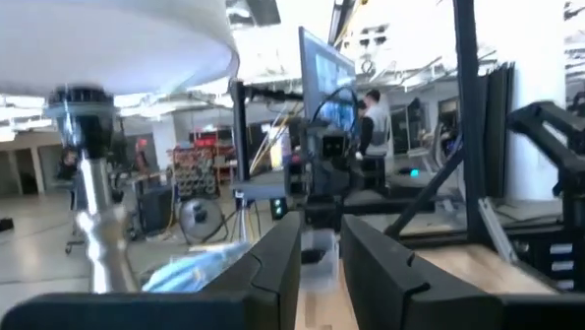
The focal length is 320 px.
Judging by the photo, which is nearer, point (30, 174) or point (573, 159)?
point (573, 159)

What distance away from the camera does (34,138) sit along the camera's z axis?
475.4 centimetres

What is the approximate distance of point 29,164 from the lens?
4.72m

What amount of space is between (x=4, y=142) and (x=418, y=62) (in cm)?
608.3

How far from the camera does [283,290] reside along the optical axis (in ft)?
0.21

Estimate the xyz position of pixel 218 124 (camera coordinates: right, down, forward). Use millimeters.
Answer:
(-1015, -553, 4397)

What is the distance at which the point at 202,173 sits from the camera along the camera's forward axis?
12.646 ft

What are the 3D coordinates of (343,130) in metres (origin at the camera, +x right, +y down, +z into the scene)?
(0.093, -0.062, 0.583)

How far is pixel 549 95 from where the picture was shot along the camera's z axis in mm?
3070

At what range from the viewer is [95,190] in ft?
0.86

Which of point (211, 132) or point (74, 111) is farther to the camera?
point (211, 132)

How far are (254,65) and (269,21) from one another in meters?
0.68

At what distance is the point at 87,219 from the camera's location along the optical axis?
0.25 metres

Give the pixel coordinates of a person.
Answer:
[374,124]

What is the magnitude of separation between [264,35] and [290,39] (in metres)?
0.36

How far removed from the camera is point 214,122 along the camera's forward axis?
4393 mm

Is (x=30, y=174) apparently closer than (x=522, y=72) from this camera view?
No

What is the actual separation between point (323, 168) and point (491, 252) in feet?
1.37
